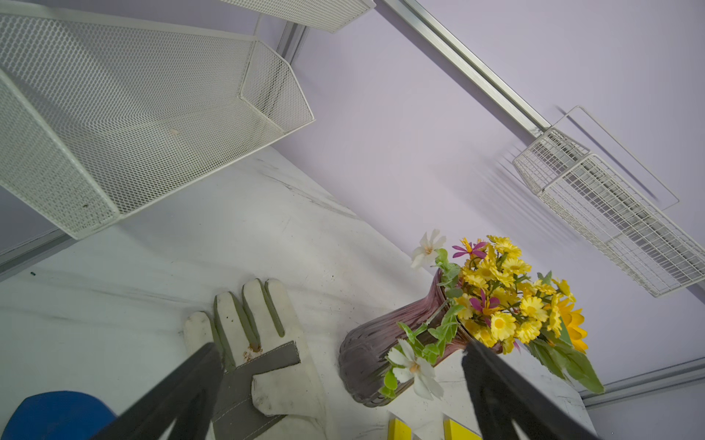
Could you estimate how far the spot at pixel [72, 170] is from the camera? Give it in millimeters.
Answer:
148
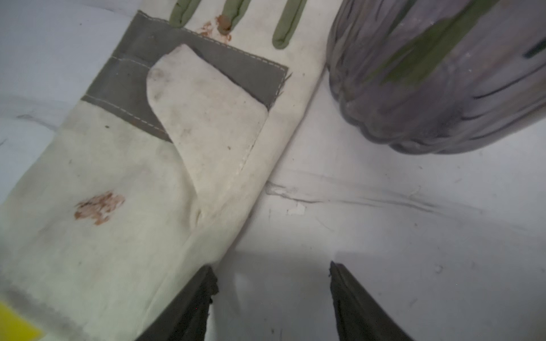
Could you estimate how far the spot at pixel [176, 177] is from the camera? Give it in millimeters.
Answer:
109
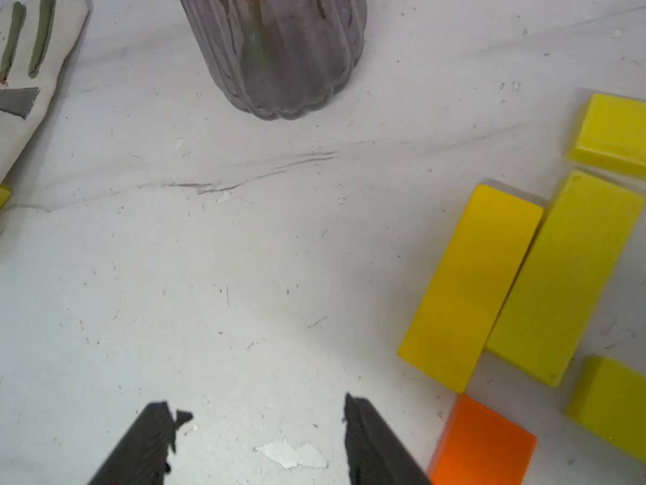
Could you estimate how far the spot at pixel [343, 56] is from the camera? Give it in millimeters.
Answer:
208
